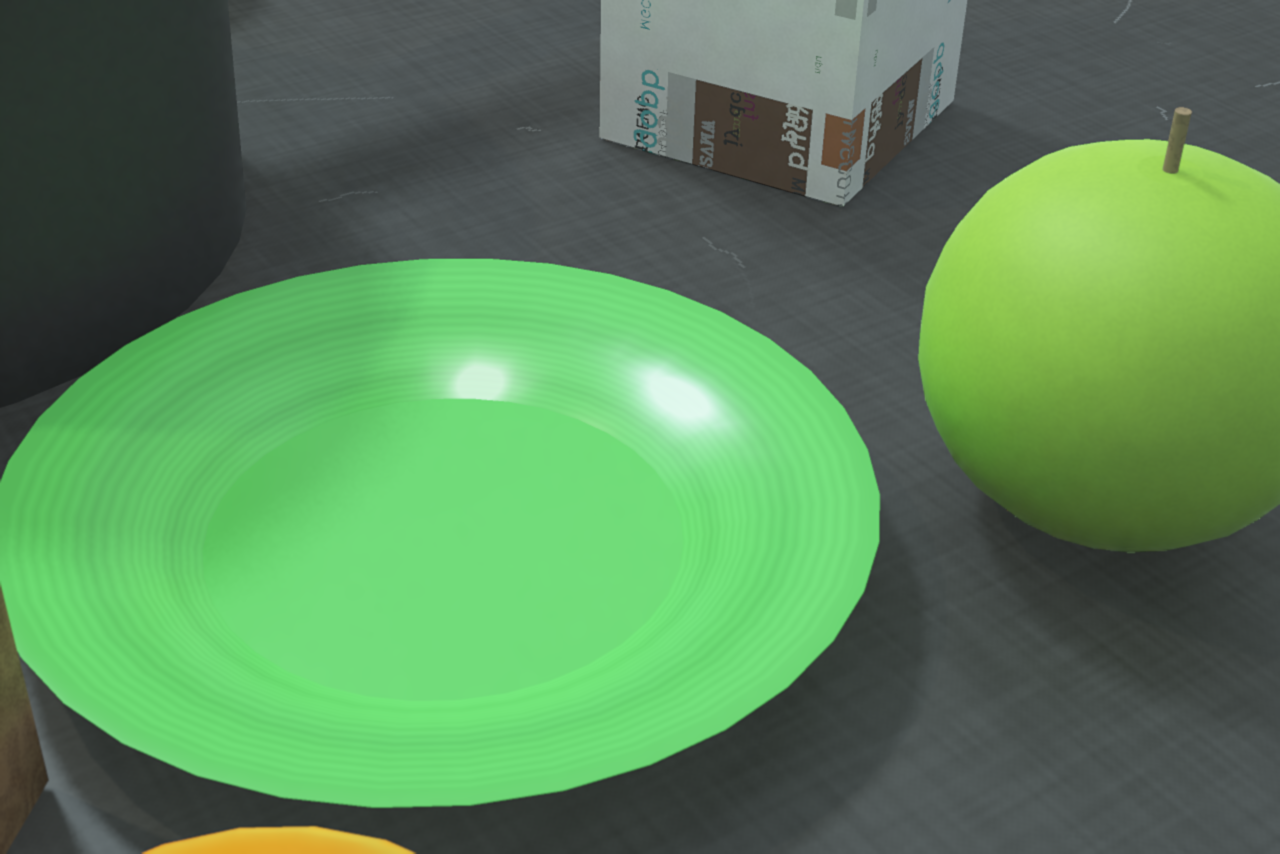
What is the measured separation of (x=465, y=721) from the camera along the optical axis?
0.253 meters

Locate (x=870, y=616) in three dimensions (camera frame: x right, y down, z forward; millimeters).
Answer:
(38, 31, 288)

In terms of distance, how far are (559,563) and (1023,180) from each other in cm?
9.8

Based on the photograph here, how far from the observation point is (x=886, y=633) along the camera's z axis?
285mm

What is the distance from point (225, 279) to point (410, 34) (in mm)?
133

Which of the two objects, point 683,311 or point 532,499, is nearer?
point 532,499

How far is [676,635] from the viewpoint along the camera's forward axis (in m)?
0.270

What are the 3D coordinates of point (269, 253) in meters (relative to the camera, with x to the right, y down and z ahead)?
(-0.080, -0.037, 0.379)

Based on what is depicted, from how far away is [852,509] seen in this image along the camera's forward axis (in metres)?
0.286

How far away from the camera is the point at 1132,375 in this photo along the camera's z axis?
0.862ft

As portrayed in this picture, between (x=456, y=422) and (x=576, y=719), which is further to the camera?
(x=456, y=422)

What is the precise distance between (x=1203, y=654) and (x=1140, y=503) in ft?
0.096

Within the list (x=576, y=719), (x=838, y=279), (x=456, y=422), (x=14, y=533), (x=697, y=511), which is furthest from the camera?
(x=838, y=279)

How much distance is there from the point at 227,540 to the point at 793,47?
172mm

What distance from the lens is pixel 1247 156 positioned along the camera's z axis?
0.428m

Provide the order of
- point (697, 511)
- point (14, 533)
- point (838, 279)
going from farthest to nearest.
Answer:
point (838, 279)
point (697, 511)
point (14, 533)

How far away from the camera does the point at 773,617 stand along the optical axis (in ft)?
0.877

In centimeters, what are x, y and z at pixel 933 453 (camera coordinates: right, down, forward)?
(5.4, 0.5, 32.5)

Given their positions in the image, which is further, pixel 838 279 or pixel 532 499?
pixel 838 279

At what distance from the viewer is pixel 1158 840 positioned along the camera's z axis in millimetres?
250

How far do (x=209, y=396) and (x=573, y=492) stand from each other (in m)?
0.068

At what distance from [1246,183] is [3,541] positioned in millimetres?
202

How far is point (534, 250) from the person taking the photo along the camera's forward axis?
15.07 inches
